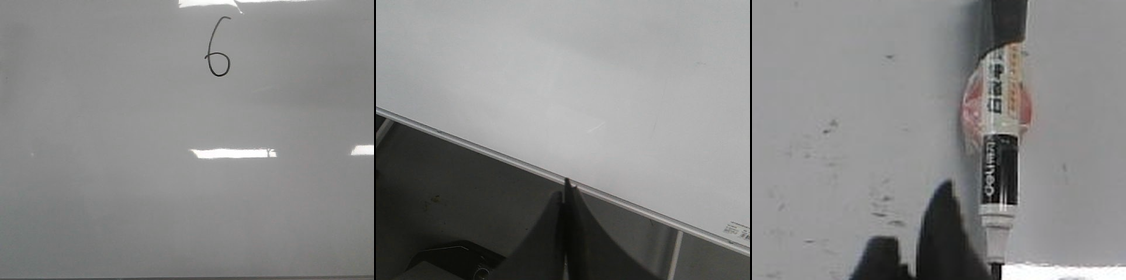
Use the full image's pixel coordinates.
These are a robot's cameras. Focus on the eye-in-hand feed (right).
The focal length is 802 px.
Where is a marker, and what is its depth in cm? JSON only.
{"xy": [998, 105], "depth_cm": 32.2}
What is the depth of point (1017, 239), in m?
0.332
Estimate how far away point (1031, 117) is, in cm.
33.9
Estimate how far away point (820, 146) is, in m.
0.343
